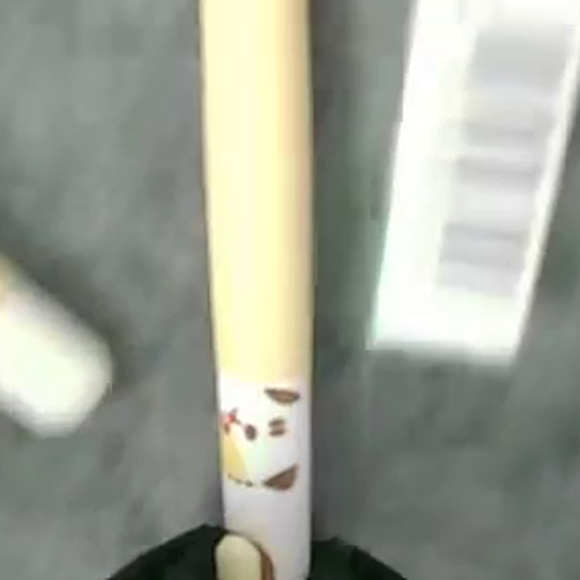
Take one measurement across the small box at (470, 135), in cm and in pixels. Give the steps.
True size ≈ 1.6 cm
Edge pixels: (397, 125), (564, 148)
Size in the image = sqrt((564 - 397)^2 + (148 - 125)^2) = 169 px
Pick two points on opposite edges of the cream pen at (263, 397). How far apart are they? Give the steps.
True size ≈ 1.0 cm
Edge pixels: (219, 398), (310, 396)
Size in the image = sqrt((310 - 219)^2 + (398 - 396)^2) = 91 px
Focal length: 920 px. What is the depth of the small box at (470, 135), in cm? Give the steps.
Depth = focal length * true size / size in the image = 920 * 1.6 / 169 = 8.7 cm
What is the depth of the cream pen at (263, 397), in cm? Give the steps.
Depth = focal length * true size / size in the image = 920 * 1.0 / 91 = 10.1 cm
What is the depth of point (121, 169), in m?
0.102
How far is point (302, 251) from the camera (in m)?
0.096
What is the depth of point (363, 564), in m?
0.119
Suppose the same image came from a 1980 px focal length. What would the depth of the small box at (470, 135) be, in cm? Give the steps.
Depth = focal length * true size / size in the image = 1980 * 1.6 / 169 = 18.7 cm
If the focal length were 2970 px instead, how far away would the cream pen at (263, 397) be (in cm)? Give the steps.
Depth = focal length * true size / size in the image = 2970 * 1.0 / 91 = 32.6 cm
